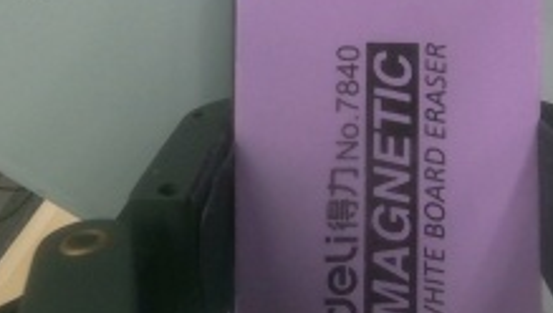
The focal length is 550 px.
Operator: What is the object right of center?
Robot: a whiteboard eraser
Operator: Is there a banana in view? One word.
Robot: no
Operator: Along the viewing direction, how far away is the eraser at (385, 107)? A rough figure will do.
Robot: Approximately 84 mm
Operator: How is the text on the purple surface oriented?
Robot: sideways, running vertically
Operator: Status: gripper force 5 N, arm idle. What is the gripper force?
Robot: 5 N
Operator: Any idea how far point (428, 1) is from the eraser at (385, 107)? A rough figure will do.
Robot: Approximately 18 mm
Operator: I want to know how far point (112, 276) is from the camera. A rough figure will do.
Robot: Approximately 65 mm
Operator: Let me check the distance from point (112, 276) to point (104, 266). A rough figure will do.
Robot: Approximately 2 mm
